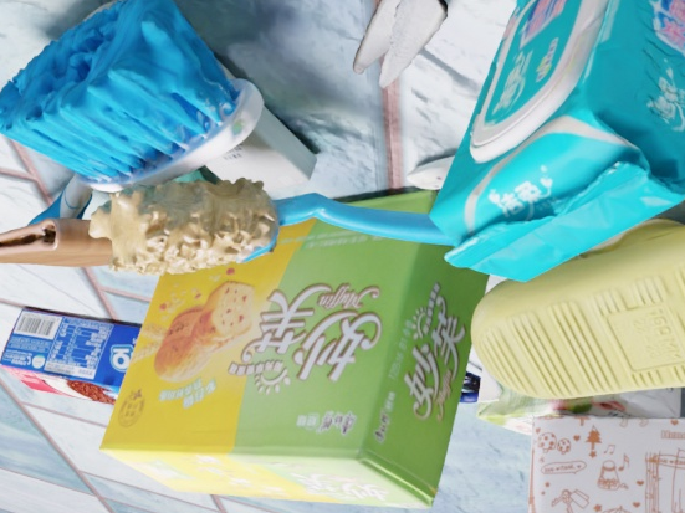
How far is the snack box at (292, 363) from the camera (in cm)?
65.7
